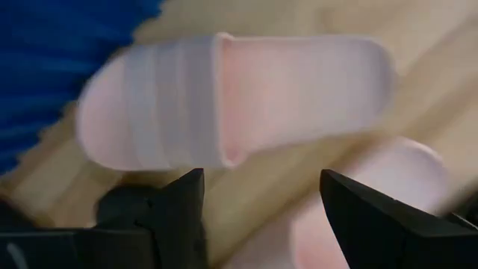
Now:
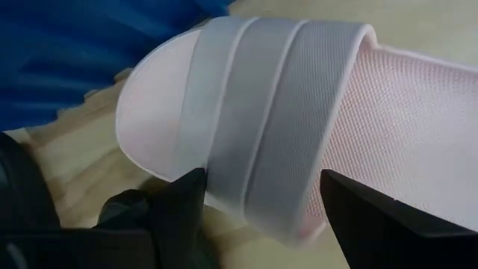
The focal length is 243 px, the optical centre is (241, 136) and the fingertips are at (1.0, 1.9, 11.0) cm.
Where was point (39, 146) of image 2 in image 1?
[12, 190]
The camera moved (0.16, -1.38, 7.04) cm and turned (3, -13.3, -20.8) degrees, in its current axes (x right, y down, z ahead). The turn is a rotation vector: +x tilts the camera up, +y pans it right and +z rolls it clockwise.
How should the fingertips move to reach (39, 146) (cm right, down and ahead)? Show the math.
Match in image 1: (12, 190)
Lens distortion: small
Without the rotation = (12, 190) rotated by (-3, 13.3, 20.8) degrees = (94, 131)
Disparity in x = 94 - 39 = 55 px
Pixels from centre = 94 - 241 = -147 px
Depth = (focal length * move right - pixels from centre * move ahead) / disparity = (243 * 0.16 - (-147) * 7.04) / 55 = (38.88 - (-1034.88)) / 55 = 1073.76 / 55 = 19.5 cm
Right of the camera: about -16.4 cm
Down from the camera: about 0.8 cm
Offset = (right, down, depth) - fingertips = (-16.4, 0.8, 19.5) - (1.0, 1.9, 11.0) = (-17.4, -1.1, 8.5) cm
Between the fingers? no
